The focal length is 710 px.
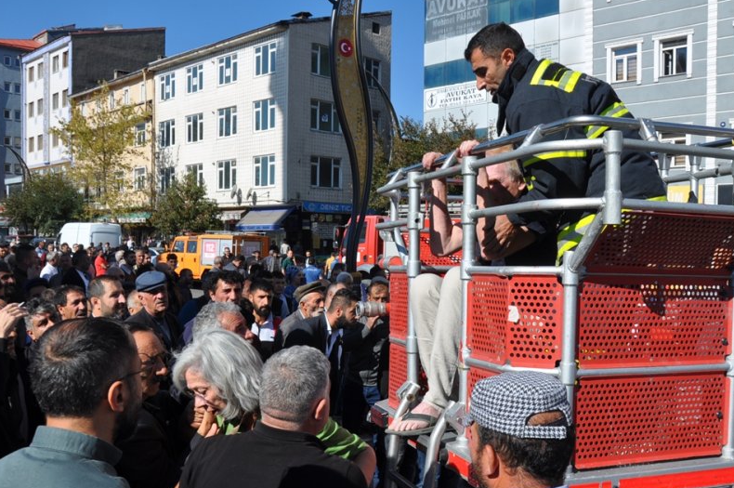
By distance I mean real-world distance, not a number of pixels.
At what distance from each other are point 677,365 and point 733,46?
22.7m

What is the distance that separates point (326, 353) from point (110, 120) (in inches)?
1533

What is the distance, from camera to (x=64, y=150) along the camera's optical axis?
170ft

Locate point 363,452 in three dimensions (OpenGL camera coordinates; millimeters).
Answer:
(-14, -937, -3153)

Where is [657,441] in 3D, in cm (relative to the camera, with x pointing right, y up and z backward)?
(128, -87, -307)

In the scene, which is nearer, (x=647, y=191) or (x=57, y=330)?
(x=57, y=330)

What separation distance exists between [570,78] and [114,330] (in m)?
2.28

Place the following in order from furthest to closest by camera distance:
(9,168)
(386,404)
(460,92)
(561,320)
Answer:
(9,168)
(460,92)
(386,404)
(561,320)

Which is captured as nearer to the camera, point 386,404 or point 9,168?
point 386,404

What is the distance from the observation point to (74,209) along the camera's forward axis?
46310mm

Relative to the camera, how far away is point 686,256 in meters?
3.07

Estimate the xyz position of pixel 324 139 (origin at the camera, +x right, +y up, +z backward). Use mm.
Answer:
(-2150, 5301, -36336)

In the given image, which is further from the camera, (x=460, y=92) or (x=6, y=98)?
(x=6, y=98)

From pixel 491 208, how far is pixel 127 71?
53380 millimetres

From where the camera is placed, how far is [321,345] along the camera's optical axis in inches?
240

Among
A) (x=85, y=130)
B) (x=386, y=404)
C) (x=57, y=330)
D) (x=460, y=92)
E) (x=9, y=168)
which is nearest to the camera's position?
(x=57, y=330)

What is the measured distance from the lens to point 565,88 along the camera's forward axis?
10.7 feet

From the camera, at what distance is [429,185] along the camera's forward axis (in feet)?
13.2

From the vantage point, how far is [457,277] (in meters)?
3.65

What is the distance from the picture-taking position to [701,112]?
2293 cm

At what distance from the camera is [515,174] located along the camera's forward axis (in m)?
3.33

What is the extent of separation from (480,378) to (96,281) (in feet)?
13.6

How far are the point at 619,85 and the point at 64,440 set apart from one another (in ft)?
84.5
